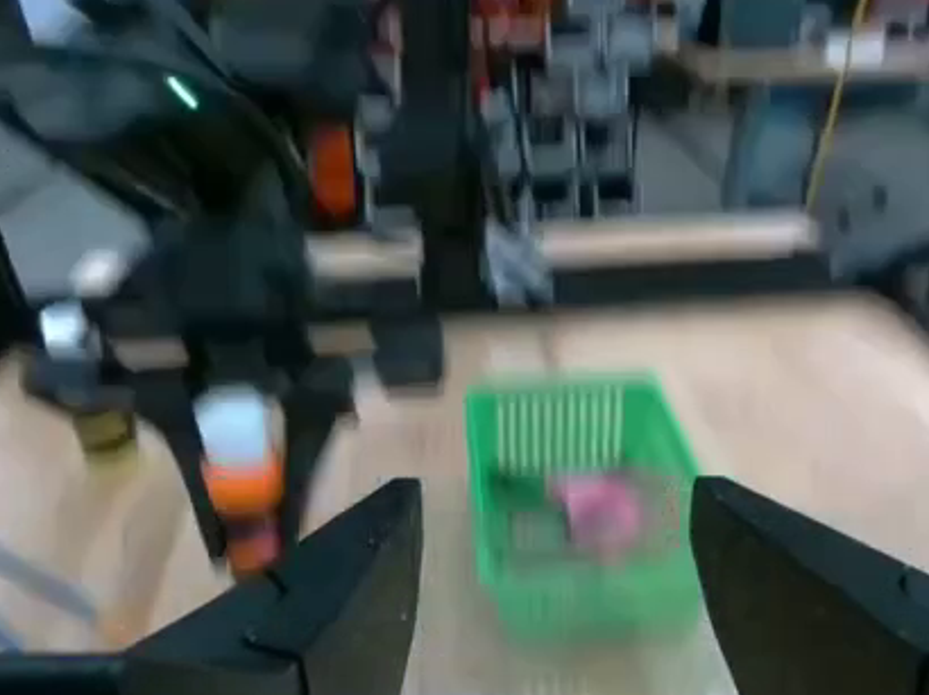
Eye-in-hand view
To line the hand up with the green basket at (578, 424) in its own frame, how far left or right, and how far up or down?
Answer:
Right: 4.5 centimeters, down: 12.2 centimeters.
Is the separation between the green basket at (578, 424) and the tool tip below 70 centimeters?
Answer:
Yes.
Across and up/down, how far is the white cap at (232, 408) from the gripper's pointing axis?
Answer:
Left: 11.6 centimeters, down: 6.3 centimeters.
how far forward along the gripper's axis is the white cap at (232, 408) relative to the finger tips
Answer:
18.5 centimeters.
